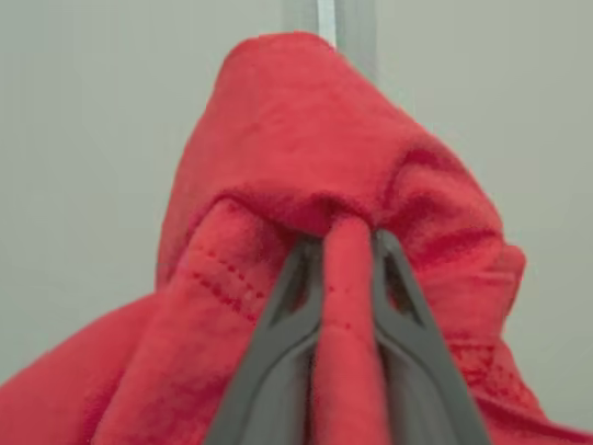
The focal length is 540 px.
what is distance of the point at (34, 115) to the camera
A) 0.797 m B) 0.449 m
B) 0.449 m
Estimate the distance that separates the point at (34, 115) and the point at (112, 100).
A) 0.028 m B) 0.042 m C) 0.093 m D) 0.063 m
D) 0.063 m
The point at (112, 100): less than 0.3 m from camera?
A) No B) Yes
A) No
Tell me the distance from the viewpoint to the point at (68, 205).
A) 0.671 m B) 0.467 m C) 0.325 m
B) 0.467 m
